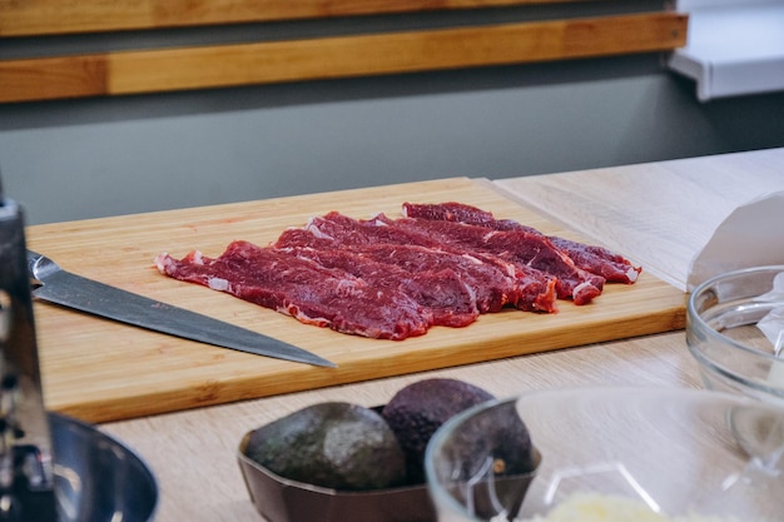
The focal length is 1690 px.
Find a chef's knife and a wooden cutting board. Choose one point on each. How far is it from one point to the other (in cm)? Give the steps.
Chef's knife: at (153, 313), depth ≈ 104.1 cm
Wooden cutting board: at (218, 373), depth ≈ 96.6 cm
Difference across the image ≈ 5.8 cm
Depth difference = 104.1 - 96.6 = 7.5 cm
Total distance = sqrt(difference across the image^2 + depth difference^2) = sqrt(5.8^2 + 7.5^2) = 9.5 cm
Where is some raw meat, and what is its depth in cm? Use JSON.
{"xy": [407, 271], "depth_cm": 112.3}
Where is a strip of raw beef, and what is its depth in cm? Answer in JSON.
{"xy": [303, 289], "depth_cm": 107.7}
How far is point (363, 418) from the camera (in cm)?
78.7
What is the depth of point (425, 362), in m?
1.000
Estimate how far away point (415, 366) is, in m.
0.999
